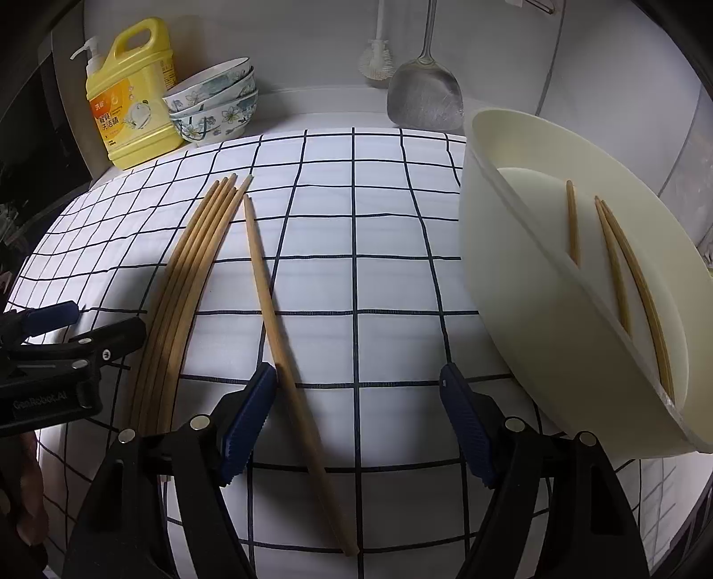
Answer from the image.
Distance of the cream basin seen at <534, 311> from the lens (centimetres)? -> 8.4 cm
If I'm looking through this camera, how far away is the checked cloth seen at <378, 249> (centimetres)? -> 16.8 cm
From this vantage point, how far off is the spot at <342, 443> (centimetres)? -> 10.7 cm
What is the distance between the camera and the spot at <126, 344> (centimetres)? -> 10.3 cm
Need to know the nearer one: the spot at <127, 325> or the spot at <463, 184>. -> The spot at <127, 325>
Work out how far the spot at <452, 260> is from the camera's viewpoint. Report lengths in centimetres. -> 16.5 cm
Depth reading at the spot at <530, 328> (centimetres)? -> 9.0 cm
